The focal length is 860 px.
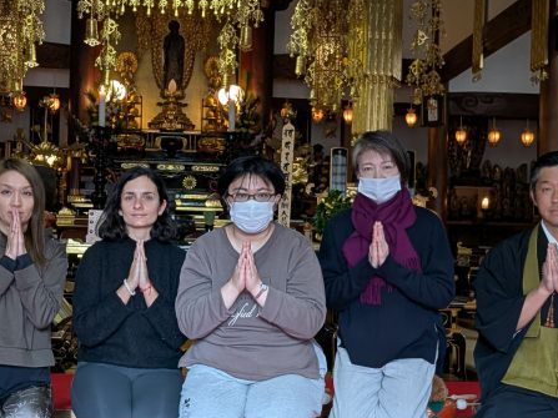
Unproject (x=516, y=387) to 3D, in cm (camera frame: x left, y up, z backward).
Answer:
(-79, -59, -290)

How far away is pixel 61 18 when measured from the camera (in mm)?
11715

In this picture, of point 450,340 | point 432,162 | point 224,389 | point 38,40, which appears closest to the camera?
point 224,389

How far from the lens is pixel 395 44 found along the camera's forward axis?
6.56 metres

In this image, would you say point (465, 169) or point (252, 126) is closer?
point (252, 126)

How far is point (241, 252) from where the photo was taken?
9.39 feet

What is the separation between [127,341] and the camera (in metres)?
2.97

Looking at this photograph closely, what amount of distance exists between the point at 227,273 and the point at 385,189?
2.07ft

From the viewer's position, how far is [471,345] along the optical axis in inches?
256

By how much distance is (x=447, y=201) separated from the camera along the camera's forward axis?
12.7 m

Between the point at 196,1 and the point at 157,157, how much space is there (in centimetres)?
231

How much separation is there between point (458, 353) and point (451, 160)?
866 centimetres

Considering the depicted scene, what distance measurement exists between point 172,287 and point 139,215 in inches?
11.1

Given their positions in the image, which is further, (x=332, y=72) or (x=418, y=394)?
(x=332, y=72)

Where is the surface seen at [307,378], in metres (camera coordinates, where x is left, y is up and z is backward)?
(-0.10, -0.58, -2.93)

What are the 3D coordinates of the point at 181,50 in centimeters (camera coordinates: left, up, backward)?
(124, 201, -1095)

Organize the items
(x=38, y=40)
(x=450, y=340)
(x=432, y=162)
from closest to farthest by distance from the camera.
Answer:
(x=450, y=340)
(x=38, y=40)
(x=432, y=162)

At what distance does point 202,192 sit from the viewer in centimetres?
827

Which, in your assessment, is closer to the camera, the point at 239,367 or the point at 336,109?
the point at 239,367

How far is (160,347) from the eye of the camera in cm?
299

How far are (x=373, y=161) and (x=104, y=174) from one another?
526 centimetres

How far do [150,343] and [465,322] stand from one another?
491cm

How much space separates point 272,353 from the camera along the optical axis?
2900 mm
